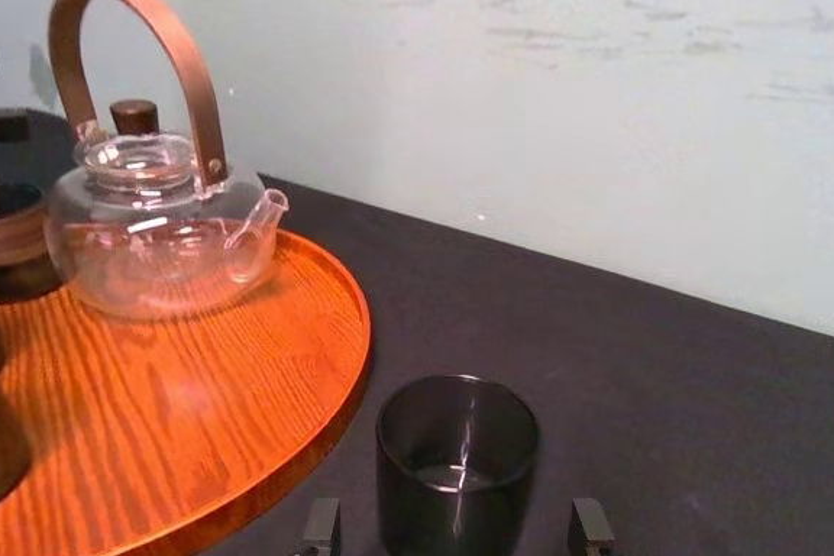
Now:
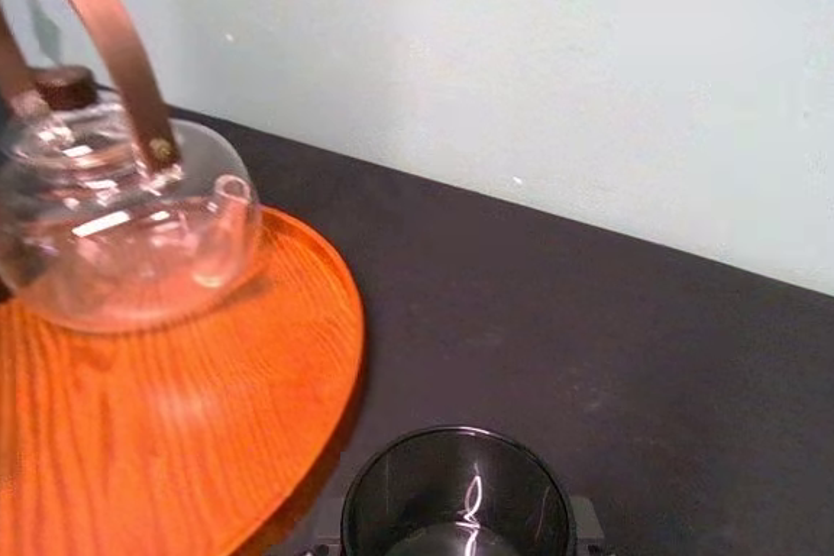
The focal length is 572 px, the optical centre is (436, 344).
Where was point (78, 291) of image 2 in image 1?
[125, 281]
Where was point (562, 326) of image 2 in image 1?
[523, 321]
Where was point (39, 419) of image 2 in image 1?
[96, 381]
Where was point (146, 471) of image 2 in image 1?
[198, 417]
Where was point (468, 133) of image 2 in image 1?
[440, 177]
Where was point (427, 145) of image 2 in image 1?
[405, 186]
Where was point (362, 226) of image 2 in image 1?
[353, 247]
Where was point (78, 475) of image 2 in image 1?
[140, 420]
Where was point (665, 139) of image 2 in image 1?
[597, 184]
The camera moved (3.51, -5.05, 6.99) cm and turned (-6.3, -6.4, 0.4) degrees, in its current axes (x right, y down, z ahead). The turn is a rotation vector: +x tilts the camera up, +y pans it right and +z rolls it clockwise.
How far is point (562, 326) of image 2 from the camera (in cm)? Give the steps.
Match in image 1: (523, 321)
Lens distortion: small
Corrected for the turn = (523, 321) rotated by (6.3, 6.4, -0.4) degrees = (591, 255)
Shift in y = 255 - 326 = -71 px
Pixels from centre = 255 - 344 = -89 px
Depth = (focal length · move down - pixels from centre · move ahead) / shift = (572 · (-5.05) - (-89) · 6.99) / (-71) = (-2888.6 - (-622.11)) / (-71) = -2266.49 / (-71) = 31.9 cm
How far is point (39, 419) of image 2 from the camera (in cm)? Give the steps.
Match in image 1: (96, 381)
Lens distortion: small
Corrected for the turn = (96, 381) rotated by (6.3, 6.4, -0.4) degrees = (178, 320)
Shift in x = 178 - 39 = 139 px
Pixels from centre = 178 - 436 = -258 px
Depth = (focal length · move right - pixels from centre · move ahead) / shift = (572 · 3.51 - (-258) · 6.99) / 139 = (2007.72 - (-1803.42)) / 139 = 3811.14 / 139 = 27.4 cm
